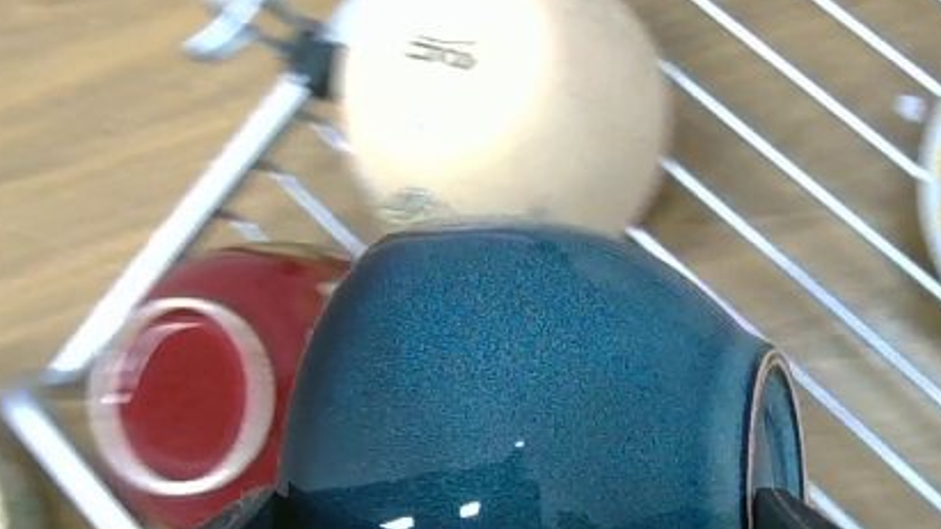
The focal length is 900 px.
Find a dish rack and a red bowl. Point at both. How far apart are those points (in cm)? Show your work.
Dish rack: at (813, 12), depth ≈ 33.0 cm
Red bowl: at (193, 379), depth ≈ 26.6 cm
Gap across the image ≈ 24.4 cm
Depth gap = 33.0 − 26.6 = 6.4 cm
Total distance = √(gap across the image² + depth gap²) = √(24.4² + 6.4²) = 25.2 cm
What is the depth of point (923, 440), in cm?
31.5
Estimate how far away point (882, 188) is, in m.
0.322
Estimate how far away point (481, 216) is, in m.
0.264
